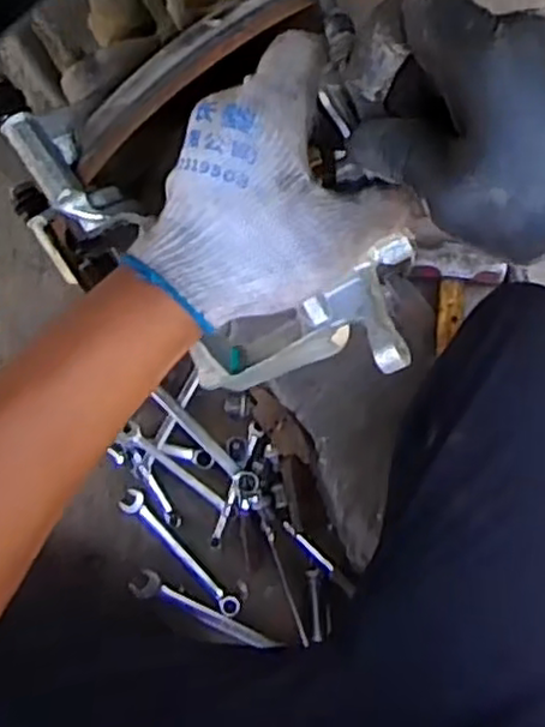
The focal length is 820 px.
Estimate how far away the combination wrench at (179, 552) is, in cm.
100.3
